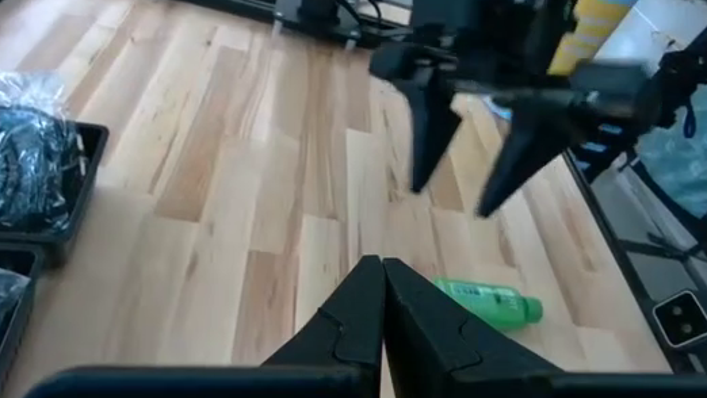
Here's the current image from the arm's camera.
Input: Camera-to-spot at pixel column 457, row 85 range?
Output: About 31 cm.
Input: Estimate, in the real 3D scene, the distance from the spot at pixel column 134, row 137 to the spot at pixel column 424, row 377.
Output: About 43 cm.
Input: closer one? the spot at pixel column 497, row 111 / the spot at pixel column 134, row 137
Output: The spot at pixel column 134, row 137.
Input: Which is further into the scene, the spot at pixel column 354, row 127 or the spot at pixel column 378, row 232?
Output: The spot at pixel column 354, row 127.
